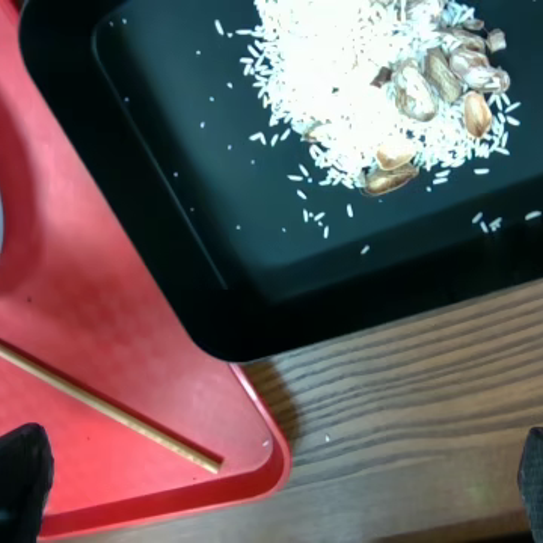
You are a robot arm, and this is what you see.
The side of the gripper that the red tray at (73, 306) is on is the left.
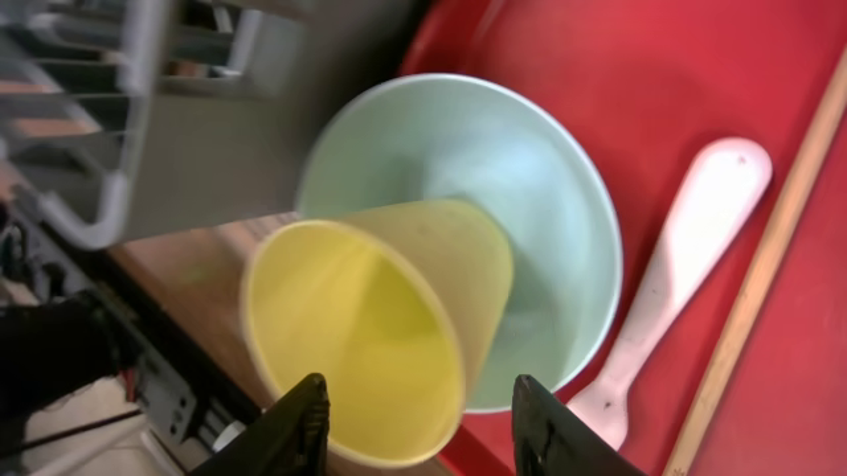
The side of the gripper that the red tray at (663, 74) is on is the right.
